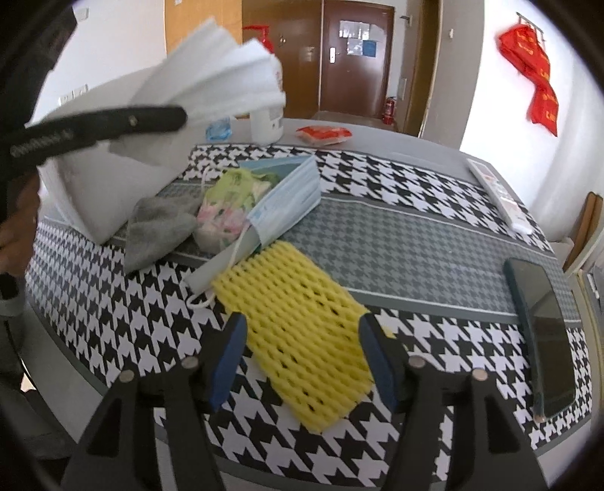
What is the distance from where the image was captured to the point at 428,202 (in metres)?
0.23

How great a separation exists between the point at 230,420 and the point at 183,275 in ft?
0.37

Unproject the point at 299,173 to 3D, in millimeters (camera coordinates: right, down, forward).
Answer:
(-3, -69, 181)

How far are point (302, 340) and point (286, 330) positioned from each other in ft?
0.04

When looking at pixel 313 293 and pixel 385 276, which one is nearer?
pixel 313 293

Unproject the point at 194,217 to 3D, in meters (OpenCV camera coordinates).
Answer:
(-0.086, -0.031, 0.168)

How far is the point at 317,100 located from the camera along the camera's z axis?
9.907 feet

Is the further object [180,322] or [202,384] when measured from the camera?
[180,322]

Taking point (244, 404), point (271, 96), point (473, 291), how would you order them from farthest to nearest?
point (473, 291), point (271, 96), point (244, 404)

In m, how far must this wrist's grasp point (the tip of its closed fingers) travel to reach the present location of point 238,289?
0.05

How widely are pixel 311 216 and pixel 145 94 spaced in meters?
0.17

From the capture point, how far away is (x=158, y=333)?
131mm

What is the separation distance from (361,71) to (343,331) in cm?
385.4

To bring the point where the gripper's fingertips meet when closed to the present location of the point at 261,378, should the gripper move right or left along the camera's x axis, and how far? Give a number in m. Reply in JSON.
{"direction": "left", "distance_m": 0.025}

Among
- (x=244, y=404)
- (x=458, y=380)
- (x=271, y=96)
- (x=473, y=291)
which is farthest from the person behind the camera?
(x=473, y=291)

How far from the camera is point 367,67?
8.217ft

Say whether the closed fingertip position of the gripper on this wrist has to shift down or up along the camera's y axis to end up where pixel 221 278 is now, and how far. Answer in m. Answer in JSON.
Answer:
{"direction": "up", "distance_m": 0.022}

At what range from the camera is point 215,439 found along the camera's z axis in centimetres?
9.0

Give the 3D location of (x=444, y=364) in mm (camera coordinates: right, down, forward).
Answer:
(93, 70, 118)

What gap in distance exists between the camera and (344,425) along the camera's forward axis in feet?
0.32

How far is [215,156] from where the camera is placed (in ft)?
1.00

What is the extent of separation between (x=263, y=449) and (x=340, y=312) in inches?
3.63

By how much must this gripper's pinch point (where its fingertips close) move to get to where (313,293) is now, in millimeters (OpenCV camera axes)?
(6, -14, 13)

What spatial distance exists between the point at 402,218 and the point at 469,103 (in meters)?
1.23

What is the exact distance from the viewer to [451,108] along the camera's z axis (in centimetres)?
99.1

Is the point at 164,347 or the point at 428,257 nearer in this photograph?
the point at 164,347

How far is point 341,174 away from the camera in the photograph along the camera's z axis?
0.871 ft
